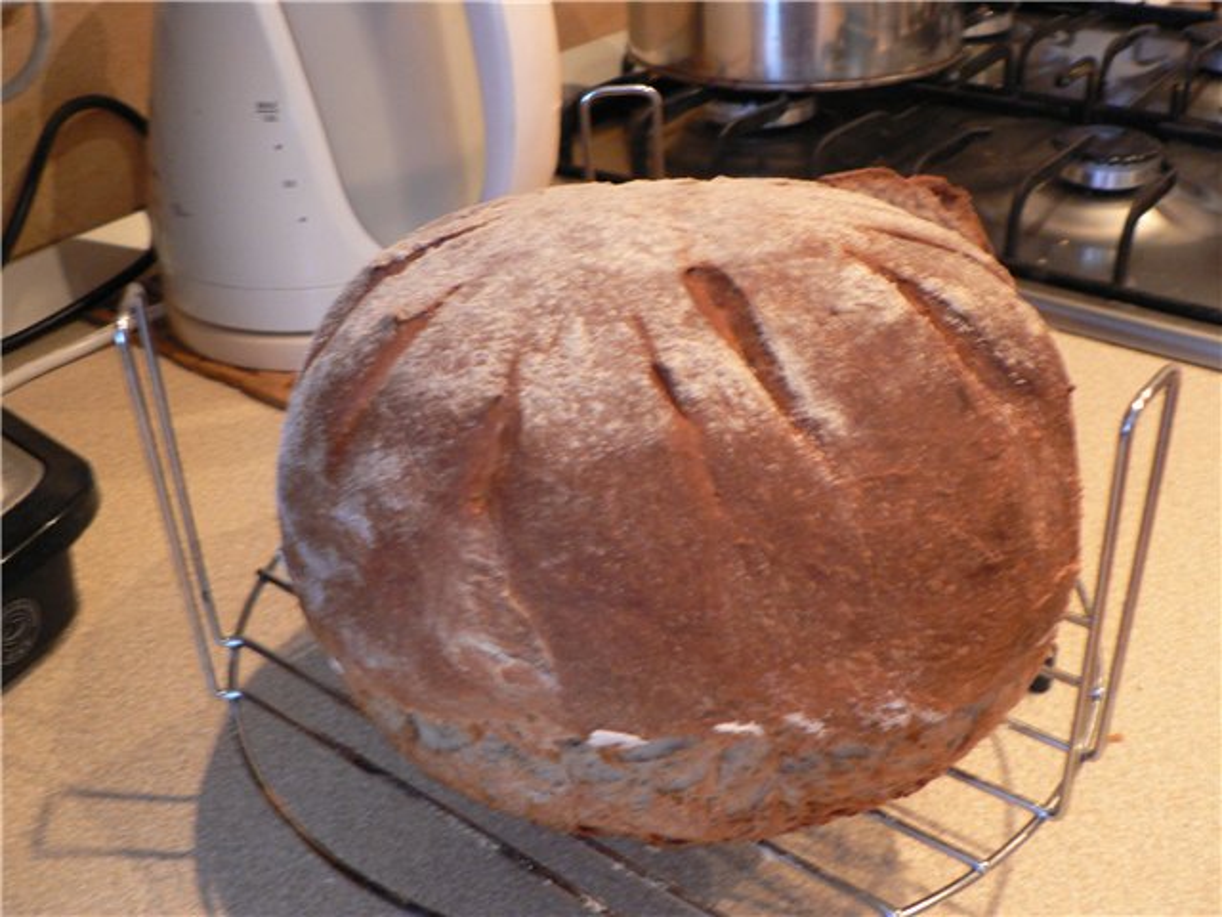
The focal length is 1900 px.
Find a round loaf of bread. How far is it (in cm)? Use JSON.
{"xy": [686, 497], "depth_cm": 55.0}
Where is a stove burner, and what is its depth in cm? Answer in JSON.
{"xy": [758, 111], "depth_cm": 114.0}
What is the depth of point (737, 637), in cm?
54.6
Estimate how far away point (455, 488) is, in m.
0.56
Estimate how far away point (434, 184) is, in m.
0.92
